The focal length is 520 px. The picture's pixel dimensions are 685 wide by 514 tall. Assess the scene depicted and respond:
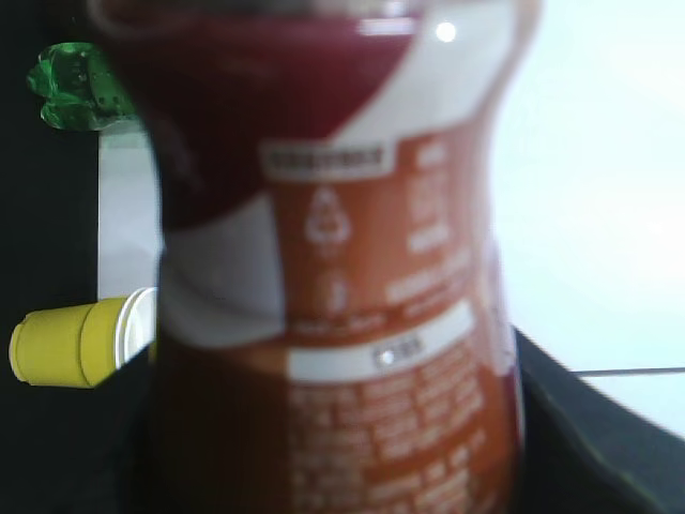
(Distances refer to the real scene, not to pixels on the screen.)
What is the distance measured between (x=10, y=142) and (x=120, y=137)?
2.57 inches

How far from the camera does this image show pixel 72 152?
0.279 metres

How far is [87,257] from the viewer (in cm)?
28.3

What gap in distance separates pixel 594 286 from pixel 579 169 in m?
0.079

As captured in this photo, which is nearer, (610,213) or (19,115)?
(19,115)

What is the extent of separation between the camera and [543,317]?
1.164ft

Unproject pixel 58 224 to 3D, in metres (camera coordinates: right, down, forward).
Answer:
(-0.142, -0.007, 0.263)

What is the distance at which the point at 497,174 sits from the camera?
0.358 m

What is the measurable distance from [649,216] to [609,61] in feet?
0.357

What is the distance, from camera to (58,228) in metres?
0.263

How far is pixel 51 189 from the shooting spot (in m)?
0.261

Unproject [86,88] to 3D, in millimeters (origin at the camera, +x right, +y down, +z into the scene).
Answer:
(-120, -69, 245)

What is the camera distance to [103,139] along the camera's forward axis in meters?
0.298

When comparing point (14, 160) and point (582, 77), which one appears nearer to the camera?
point (14, 160)

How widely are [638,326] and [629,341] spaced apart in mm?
12

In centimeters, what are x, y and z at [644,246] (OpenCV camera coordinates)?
(20.2, 0.6, 35.7)

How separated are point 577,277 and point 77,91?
31.7cm

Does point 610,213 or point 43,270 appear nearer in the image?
point 43,270

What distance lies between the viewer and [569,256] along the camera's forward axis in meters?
0.357

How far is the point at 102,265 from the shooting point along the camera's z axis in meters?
0.295

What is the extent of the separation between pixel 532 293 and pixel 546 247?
0.033 m
